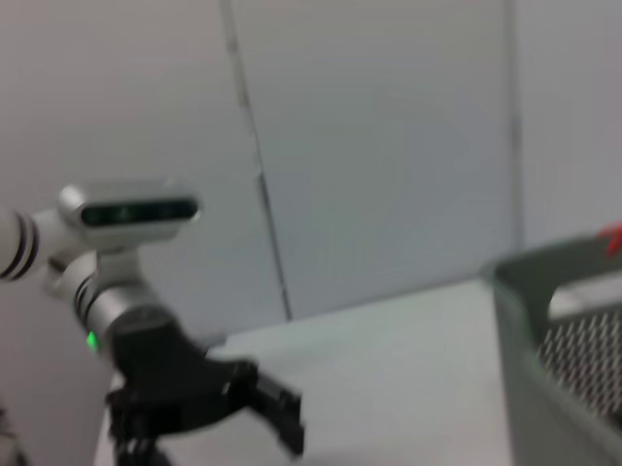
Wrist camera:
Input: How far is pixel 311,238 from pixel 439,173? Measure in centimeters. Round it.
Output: Straight line: 19 cm.
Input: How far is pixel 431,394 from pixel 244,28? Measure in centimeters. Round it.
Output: Straight line: 45 cm.
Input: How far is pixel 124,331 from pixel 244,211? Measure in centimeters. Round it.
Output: Straight line: 36 cm.
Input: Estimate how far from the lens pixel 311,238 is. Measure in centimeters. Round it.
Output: I'd estimate 79 cm.
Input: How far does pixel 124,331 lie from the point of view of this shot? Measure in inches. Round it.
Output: 16 in, roughly.
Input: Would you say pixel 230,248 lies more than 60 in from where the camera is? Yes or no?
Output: No
